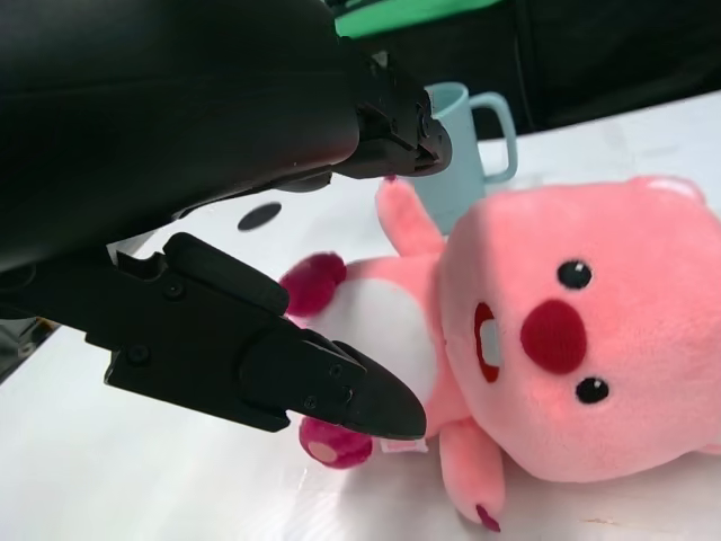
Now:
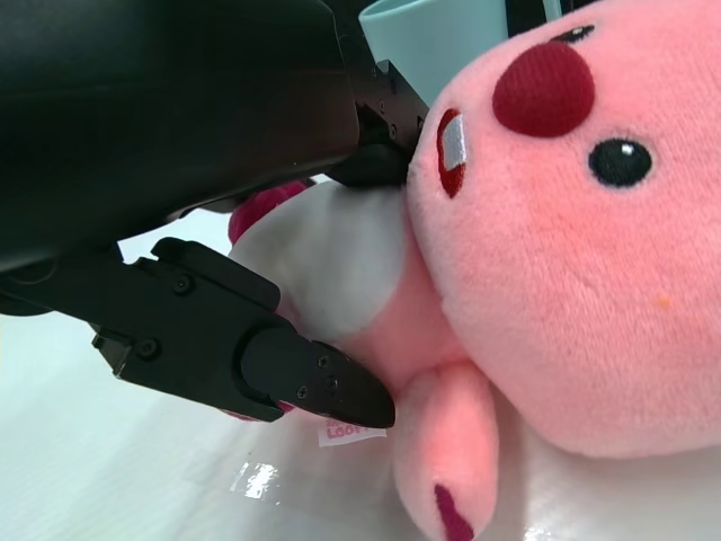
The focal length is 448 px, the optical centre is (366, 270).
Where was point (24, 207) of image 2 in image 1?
on the gripper
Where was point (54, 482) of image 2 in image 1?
[182, 504]
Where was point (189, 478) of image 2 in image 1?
[292, 491]
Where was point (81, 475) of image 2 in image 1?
[203, 497]
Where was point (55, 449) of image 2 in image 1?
[173, 480]
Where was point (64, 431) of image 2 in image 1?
[176, 466]
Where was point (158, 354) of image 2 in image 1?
on the gripper
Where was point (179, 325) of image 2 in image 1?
on the gripper
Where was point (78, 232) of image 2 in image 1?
on the gripper
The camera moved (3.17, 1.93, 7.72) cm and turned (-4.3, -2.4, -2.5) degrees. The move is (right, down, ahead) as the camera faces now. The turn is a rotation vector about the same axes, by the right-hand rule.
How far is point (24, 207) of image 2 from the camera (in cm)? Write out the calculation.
Same point in image 1: it moves with the camera, so can't triangulate
Estimated depth: about 5.2 cm
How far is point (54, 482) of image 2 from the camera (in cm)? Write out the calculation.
Same point in image 1: (182, 504)
Lens distortion: small
Corrected for the turn = (182, 504) rotated by (4.3, 2.4, 2.5) degrees = (201, 452)
Shift in x = 201 - 54 = 147 px
Pixels from centre = 201 - 366 = -165 px
Depth = (focal length * move right - pixels from centre * move ahead) / shift = (448 * 3.17 - (-165) * 7.72) / 147 = (1420.16 - (-1273.8)) / 147 = 2693.96 / 147 = 18.3 cm
